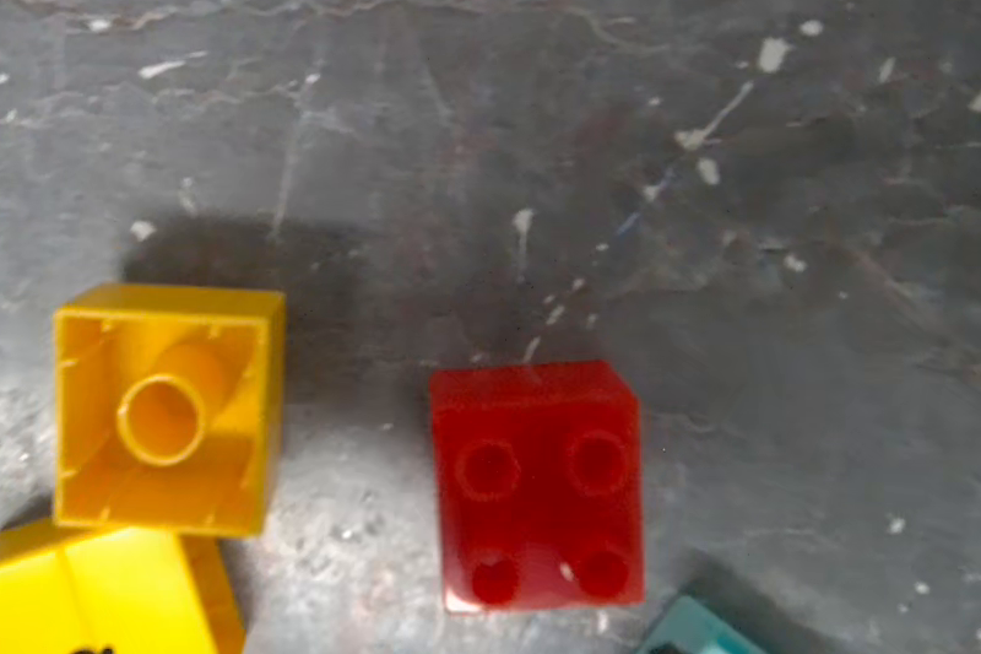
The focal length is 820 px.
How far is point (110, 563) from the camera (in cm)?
13.4
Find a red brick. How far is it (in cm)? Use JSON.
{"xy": [532, 484], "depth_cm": 12.6}
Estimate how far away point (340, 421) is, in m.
0.146
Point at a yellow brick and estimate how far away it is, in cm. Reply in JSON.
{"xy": [97, 617], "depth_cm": 13.5}
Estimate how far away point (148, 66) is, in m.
0.140
